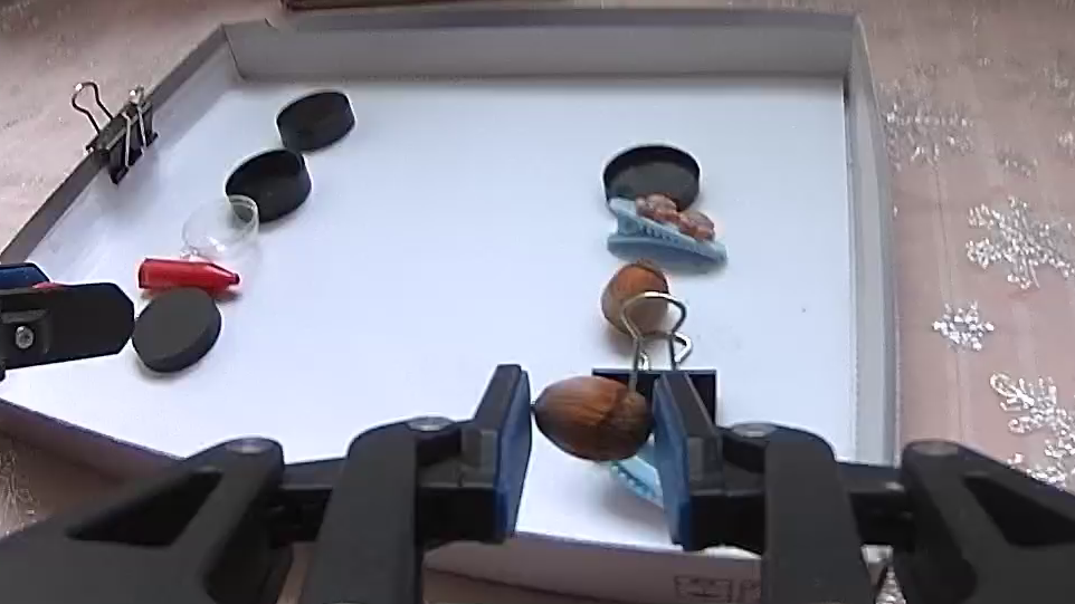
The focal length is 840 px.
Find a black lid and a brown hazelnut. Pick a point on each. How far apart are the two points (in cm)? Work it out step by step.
Black lid: at (274, 180), depth ≈ 31.0 cm
Brown hazelnut: at (590, 416), depth ≈ 14.7 cm
Difference across the image ≈ 13.1 cm
Depth difference = 31.0 − 14.7 = 16.3 cm
Distance = √(difference across the image² + depth difference²) = √(13.1² + 16.3²) = 20.9 cm
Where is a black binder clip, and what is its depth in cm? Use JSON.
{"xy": [125, 135], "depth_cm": 32.0}
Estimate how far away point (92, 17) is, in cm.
52.3
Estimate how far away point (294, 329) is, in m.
0.26
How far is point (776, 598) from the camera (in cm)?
6.1
